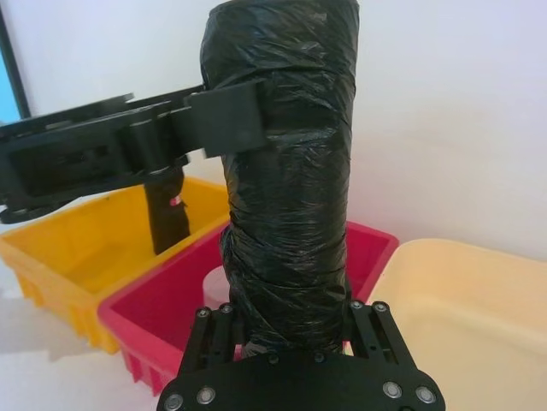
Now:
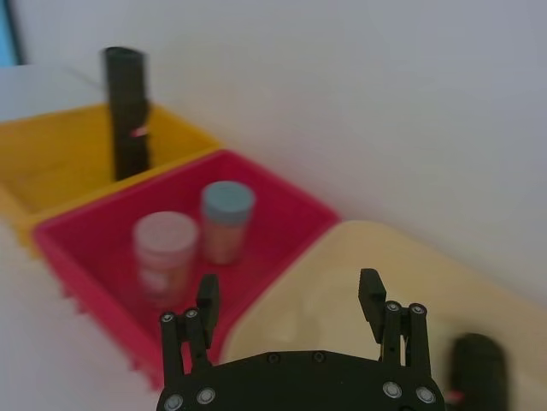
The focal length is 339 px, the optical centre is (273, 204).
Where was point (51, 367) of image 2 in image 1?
out of view
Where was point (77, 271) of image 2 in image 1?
[154, 340]
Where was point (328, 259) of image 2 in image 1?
[396, 286]
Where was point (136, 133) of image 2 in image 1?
[175, 201]
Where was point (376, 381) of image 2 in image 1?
on the gripper
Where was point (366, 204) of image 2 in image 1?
[414, 224]
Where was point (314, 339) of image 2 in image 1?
hidden
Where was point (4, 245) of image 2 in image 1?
[63, 337]
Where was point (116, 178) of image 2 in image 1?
[159, 252]
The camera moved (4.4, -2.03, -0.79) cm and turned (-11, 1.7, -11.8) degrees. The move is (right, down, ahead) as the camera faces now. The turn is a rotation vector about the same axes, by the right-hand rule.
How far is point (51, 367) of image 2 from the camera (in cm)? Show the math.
In image 1: out of view, so can't triangulate
Depth by eye ≈ 26.1 cm
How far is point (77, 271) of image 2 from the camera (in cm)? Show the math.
In image 1: (154, 340)
Lens distortion: small
With the camera's turn undone = (154, 340) rotated by (11, -1.7, 11.8) degrees = (131, 244)
Disparity in x = 131 − 77 = 54 px
Pixels from centre = 131 − 273 = -142 px
Depth = (focal length × move right − pixels from centre × move ahead) ÷ disparity = (339 × 4.4 − (-142) × (-0.79)) ÷ 54 = (1491.6 − 112.18) ÷ 54 = 1379.42 ÷ 54 = 25.5 cm
